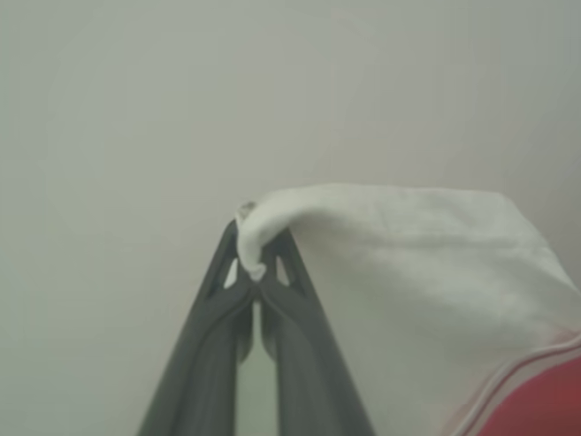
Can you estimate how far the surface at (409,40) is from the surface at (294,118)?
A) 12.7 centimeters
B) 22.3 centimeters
A)
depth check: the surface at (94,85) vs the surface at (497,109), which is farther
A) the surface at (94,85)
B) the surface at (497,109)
B)
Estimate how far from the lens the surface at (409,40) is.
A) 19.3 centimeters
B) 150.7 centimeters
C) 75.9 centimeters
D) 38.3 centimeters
D)
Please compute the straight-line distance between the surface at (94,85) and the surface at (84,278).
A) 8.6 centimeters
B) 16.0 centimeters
B)
